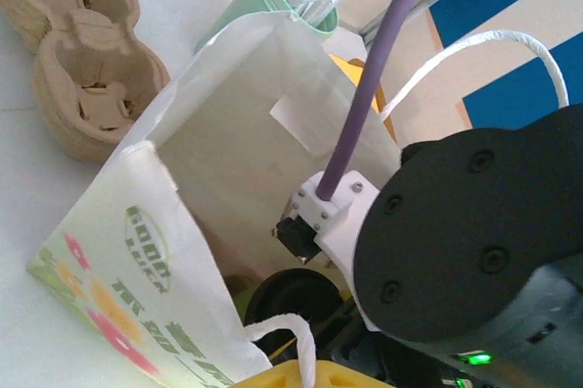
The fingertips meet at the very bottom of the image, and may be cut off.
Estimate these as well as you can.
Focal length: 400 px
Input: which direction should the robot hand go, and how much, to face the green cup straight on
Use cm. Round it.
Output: 7 cm to the left and 11 cm up
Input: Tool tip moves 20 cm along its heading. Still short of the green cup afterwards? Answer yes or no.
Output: Yes
